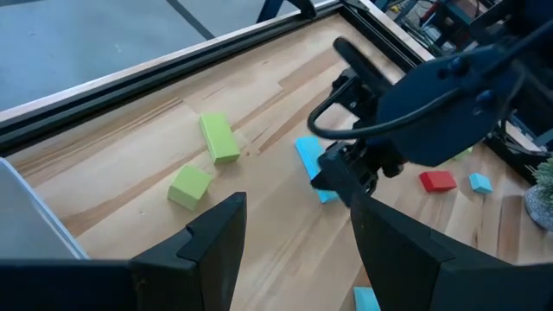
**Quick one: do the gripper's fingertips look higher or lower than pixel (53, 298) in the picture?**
higher

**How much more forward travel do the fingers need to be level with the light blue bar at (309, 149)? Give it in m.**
~0.254 metres

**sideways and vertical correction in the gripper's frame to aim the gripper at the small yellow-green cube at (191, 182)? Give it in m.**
0.093 metres left and 0.056 metres down

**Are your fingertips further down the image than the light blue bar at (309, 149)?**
yes

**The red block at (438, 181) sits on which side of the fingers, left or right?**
right

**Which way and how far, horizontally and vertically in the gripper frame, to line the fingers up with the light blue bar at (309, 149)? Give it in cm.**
3.0 centimetres right and 6.0 centimetres down

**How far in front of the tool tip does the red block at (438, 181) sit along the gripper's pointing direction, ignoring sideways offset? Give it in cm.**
~30.6 centimetres

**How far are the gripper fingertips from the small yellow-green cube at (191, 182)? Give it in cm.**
~17.9 centimetres

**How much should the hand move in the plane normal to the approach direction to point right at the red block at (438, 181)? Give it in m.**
0.243 metres right and 0.130 metres down

